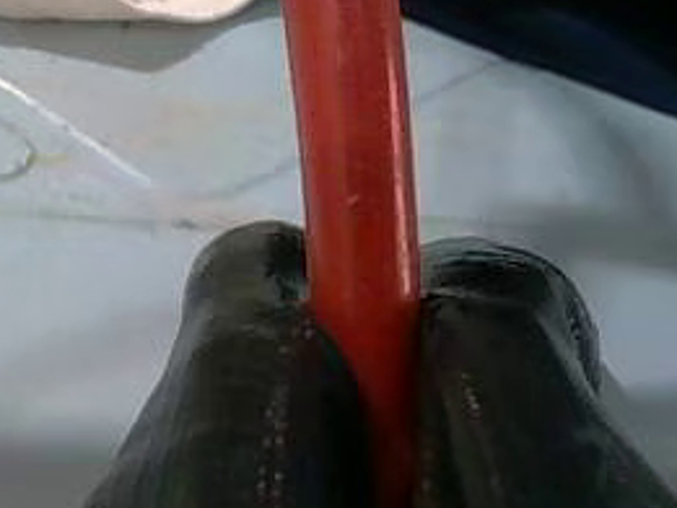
Could you estimate how far point (53, 439) is from the camera?
4.8 inches
Is point (47, 252) in front of point (255, 356), as seen from the camera?
No
dist point (47, 252) to point (385, 294)?
3.0 inches
In terms of depth, which comes first from the camera: point (385, 294) or point (115, 143)?
Point (385, 294)
